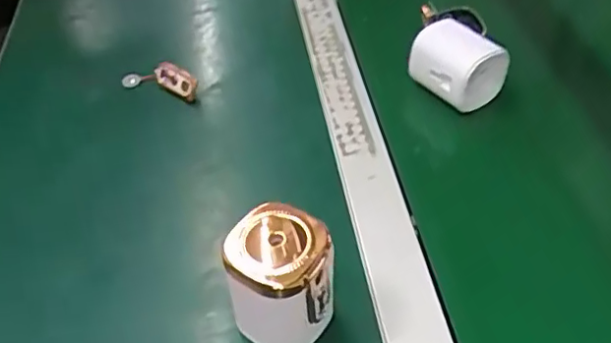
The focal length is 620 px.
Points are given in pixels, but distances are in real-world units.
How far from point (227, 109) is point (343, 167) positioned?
0.430ft

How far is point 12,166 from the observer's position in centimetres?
52.4

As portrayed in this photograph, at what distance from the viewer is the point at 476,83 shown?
1.654 ft

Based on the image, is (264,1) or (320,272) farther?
(264,1)

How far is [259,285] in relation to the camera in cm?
32.1

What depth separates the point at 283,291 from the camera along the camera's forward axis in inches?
12.69

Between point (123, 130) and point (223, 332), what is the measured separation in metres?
0.25

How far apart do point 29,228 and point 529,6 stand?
24.69 inches

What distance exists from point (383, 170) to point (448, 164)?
0.05 metres

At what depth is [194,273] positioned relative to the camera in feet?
1.37

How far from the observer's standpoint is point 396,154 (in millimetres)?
485

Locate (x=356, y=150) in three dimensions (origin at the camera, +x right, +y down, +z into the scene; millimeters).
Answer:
(41, -16, 490)

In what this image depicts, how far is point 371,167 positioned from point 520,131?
0.13 metres

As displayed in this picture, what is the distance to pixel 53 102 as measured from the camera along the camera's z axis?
0.53m

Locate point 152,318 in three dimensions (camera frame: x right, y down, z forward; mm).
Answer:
(-96, 93, 389)

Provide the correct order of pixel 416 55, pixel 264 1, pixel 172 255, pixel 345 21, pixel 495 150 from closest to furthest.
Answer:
pixel 172 255 < pixel 495 150 < pixel 416 55 < pixel 345 21 < pixel 264 1

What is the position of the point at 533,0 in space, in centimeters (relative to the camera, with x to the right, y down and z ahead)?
(28.4, -21.3, 76.3)

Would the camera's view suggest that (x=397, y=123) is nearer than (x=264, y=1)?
Yes

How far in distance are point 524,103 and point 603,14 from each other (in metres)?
0.34

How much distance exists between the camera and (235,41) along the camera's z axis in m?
0.65

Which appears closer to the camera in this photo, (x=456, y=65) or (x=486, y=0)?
(x=456, y=65)

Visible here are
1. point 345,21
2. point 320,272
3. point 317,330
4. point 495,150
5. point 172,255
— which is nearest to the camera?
point 320,272

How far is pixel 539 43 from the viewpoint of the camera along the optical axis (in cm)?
79.8
